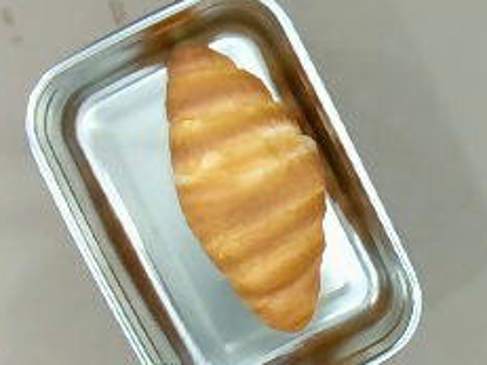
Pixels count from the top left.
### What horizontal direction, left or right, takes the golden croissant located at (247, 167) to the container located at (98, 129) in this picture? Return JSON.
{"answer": "left"}

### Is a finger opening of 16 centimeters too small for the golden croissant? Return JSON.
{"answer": false}

